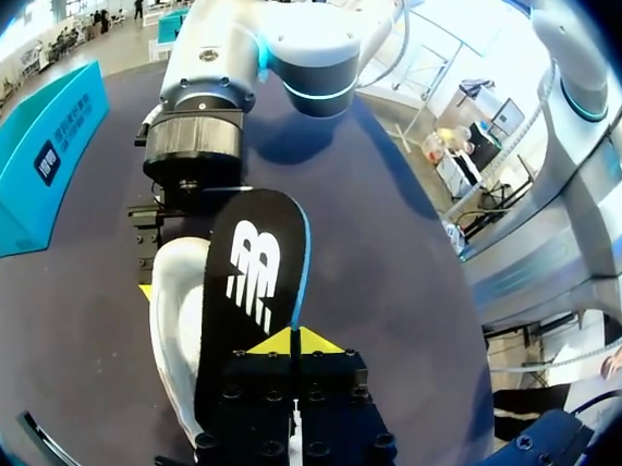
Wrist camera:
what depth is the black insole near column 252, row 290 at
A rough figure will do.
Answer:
Roughly 11 centimetres.
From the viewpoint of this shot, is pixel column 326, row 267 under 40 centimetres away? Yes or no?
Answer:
Yes.
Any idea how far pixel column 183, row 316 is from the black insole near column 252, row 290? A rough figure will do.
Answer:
Roughly 9 centimetres.
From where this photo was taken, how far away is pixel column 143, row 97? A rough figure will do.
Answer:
Roughly 35 centimetres.
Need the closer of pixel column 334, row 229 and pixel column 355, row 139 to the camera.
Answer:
Pixel column 334, row 229.
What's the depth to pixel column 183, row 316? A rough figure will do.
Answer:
Roughly 15 centimetres.
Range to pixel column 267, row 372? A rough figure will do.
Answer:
Roughly 7 centimetres.
